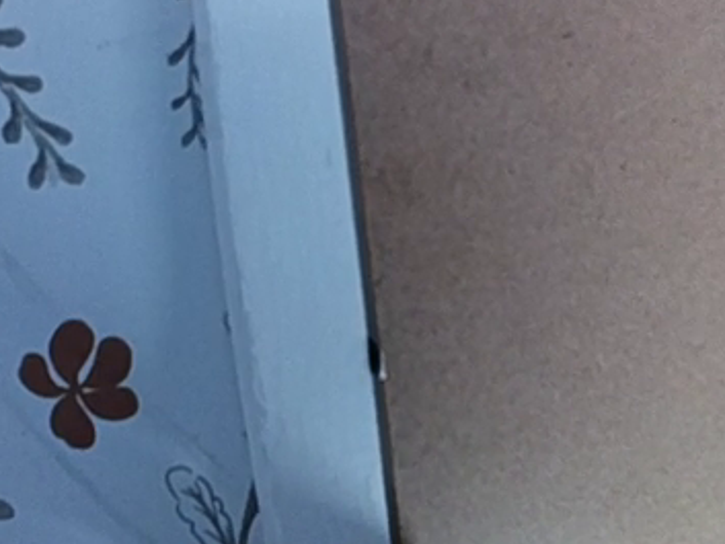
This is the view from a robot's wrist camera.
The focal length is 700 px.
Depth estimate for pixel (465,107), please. Approximately 0.098 m.
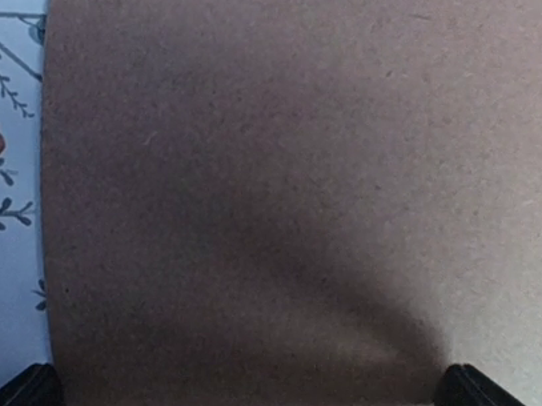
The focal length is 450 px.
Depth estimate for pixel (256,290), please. Approximately 0.100 m.
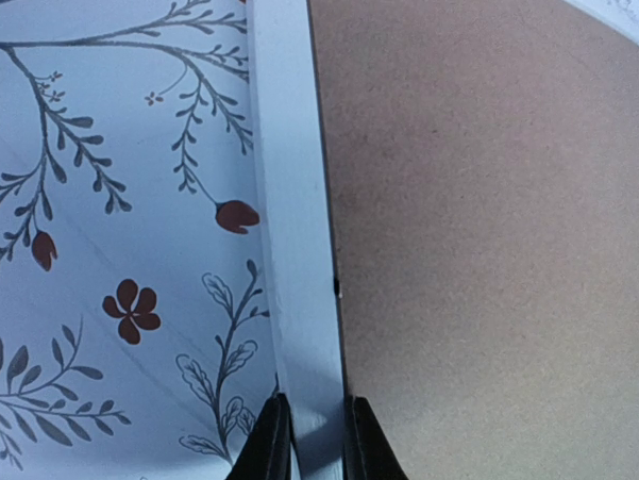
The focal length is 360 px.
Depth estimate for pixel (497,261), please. Approximately 0.120 m.
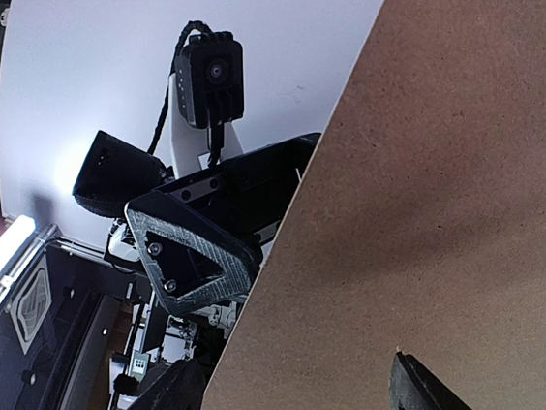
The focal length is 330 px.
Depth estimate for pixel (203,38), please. Approximately 0.160 m.
